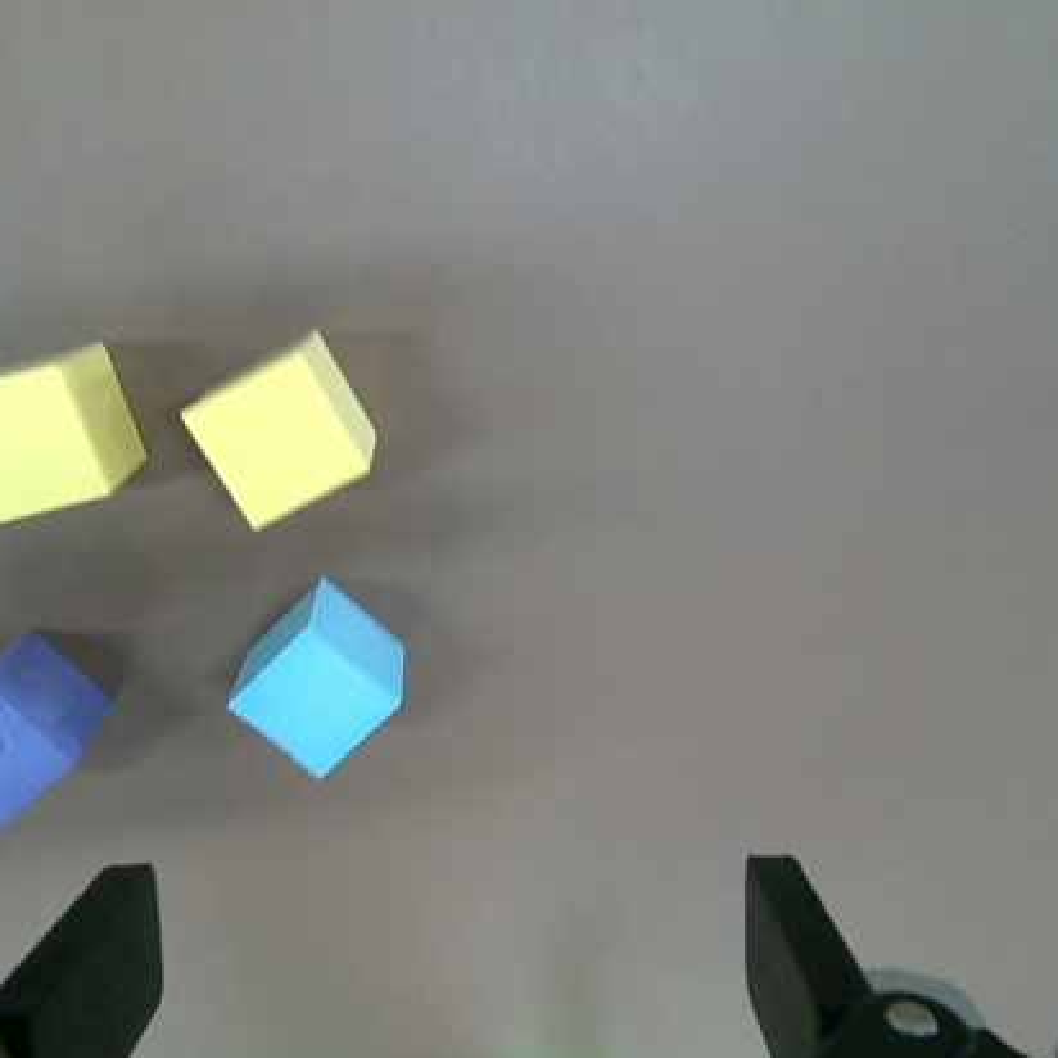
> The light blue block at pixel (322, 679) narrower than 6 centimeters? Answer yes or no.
No.
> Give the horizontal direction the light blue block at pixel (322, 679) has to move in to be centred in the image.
Right.
